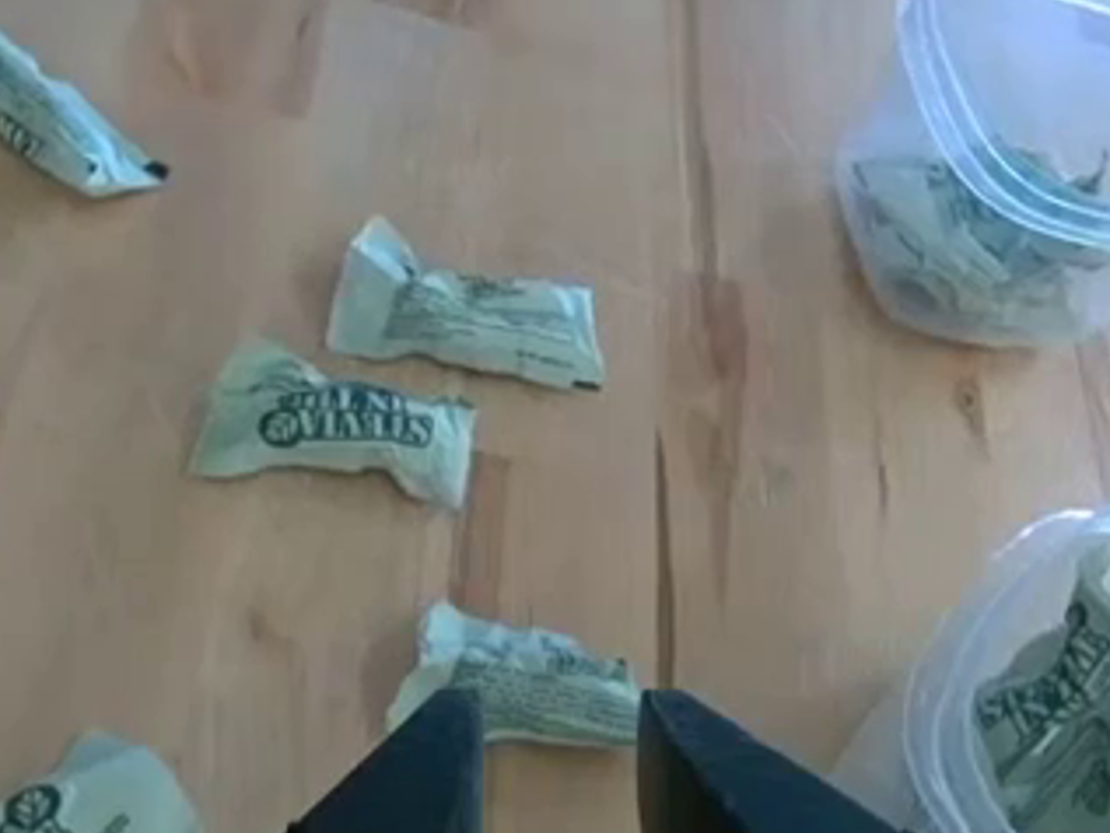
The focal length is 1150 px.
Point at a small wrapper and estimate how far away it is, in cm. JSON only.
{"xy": [488, 323], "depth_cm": 24.3}
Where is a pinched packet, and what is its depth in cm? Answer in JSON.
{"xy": [292, 418], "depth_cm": 21.8}
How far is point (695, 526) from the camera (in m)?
0.24
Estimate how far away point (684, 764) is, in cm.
9.1
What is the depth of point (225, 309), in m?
0.24
